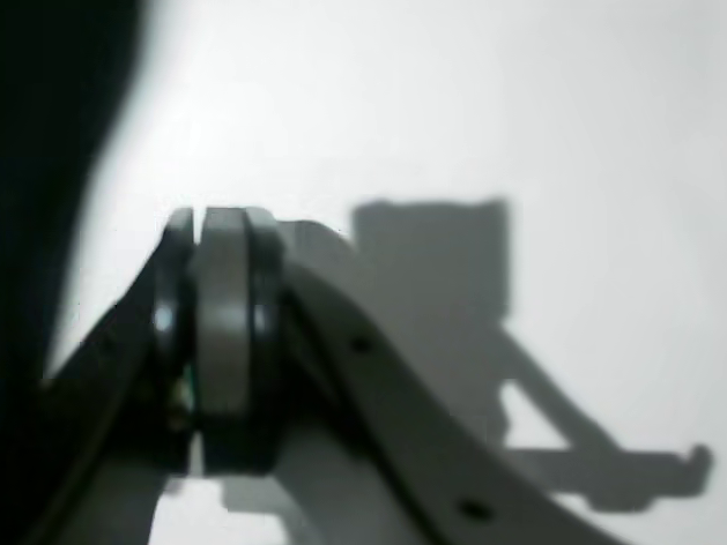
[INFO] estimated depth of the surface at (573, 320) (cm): 18
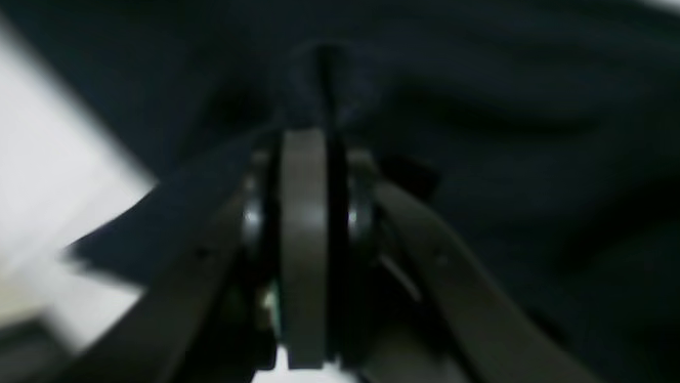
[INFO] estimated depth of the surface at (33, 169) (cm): 26
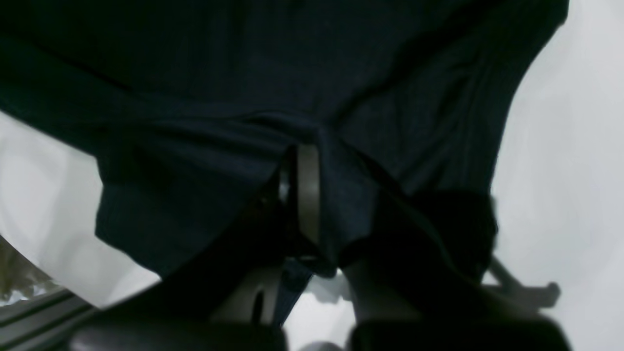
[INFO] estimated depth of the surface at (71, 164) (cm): 25
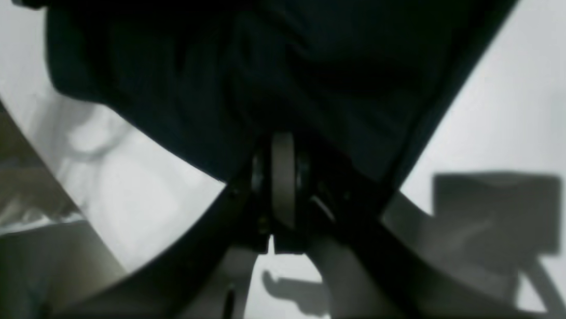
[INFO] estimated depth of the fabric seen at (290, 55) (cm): 17
